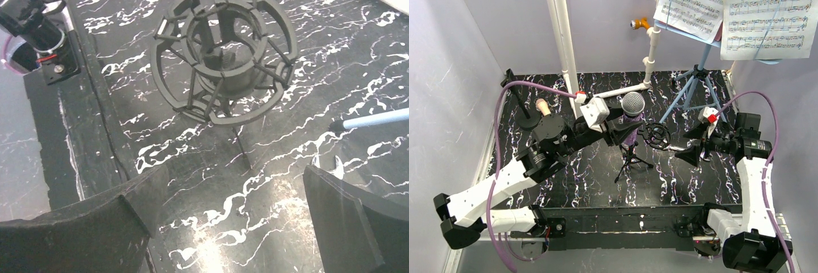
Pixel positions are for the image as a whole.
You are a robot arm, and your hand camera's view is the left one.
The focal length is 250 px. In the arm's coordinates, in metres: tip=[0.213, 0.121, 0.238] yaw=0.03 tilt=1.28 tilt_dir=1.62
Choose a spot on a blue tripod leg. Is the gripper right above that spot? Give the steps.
Blue tripod leg: pixel (406, 113)
Spot straight below the gripper: (250, 213)
Gap right in the image ~ 0.187 m
Gap up in the image ~ 0.092 m
Image right, in the arm's axes = (cos(yaw), sin(yaw)) = (cos(0.03), sin(0.03)) = (1.000, 0.030)
Image up, in the arm's axes = (-sin(yaw), cos(yaw)) = (-0.030, 1.000)
Move = gap right * image right + gap up * image up = 0.187 * (1.000, 0.030) + 0.092 * (-0.030, 1.000) = (0.184, 0.098) m
New position = tip + move = (0.213, 0.121) + (0.184, 0.098) = (0.397, 0.219) m
Distance to move = sqrt(0.184**2 + 0.098**2) = 0.208 m
Lined up (within 0.02 m)? 0.208 >= 0.02, so no
